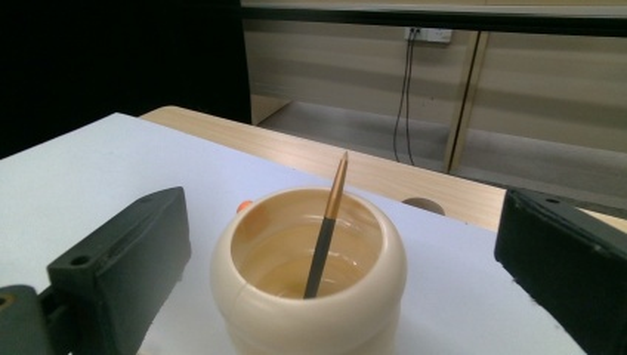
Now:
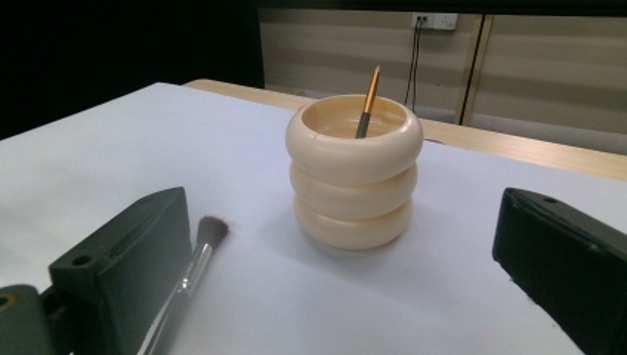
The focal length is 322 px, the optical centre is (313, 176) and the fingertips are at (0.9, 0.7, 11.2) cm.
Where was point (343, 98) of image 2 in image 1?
[303, 192]
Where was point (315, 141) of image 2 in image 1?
[242, 295]
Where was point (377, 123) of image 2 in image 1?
[346, 224]
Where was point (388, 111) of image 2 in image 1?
[359, 209]
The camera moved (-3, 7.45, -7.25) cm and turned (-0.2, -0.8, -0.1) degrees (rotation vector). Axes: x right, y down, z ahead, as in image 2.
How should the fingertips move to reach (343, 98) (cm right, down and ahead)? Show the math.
In image 1: (303, 192)
Lens distortion: small
With the camera's turn undone = (303, 192) rotated by (0.2, 0.8, 0.1) degrees = (307, 191)
Disparity in y = 191 − 98 = 93 px
Pixels from centre = 191 − 176 = 15 px
Depth = (focal length × move down − pixels from centre × move ahead) ÷ disparity = (322 × 7.45 − 15 × (-7.25)) ÷ 93 = (2398.9 − (-108.75)) ÷ 93 = 2507.65 ÷ 93 = 27.0 cm
Right of the camera = (x − centre x) × depth ÷ focal length = (343 − 313) × 27.0 ÷ 322 = 2.5 cm
Down from the camera = (y − centre y) × depth ÷ focal length = (98 − 176) × 27.0 ÷ 322 = -6.5 cm
From the fingertips = (right, down, depth) − fingertips = (2.5, -6.5, 27.0) − (0.9, 0.7, 11.2) = (1.6, -7.2, 15.8) cm
If I closed now, would that point be between the fingertips? no
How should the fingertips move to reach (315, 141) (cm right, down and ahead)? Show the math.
In image 1: (242, 295)
Lens distortion: small
With the camera's turn undone = (242, 295) rotated by (0.2, 0.8, 0.1) degrees = (247, 293)
Disparity in y = 293 − 141 = 152 px
Pixels from centre = 293 − 176 = 117 px
Depth = (focal length × move down − pixels from centre × move ahead) ÷ disparity = (322 × 7.45 − 117 × (-7.25)) ÷ 152 = (2398.9 − (-848.25)) ÷ 152 = 3247.15 ÷ 152 = 21.4 cm
Right of the camera = (x − centre x) × depth ÷ focal length = (315 − 313) × 21.4 ÷ 322 = 0.1 cm
Down from the camera = (y − centre y) × depth ÷ focal length = (141 − 176) × 21.4 ÷ 322 = -2.3 cm
From the fingertips = (right, down, depth) − fingertips = (0.1, -2.3, 21.4) − (0.9, 0.7, 11.2) = (-0.8, -3.0, 10.2) cm
If I closed now, would that point be between the fingertips? no
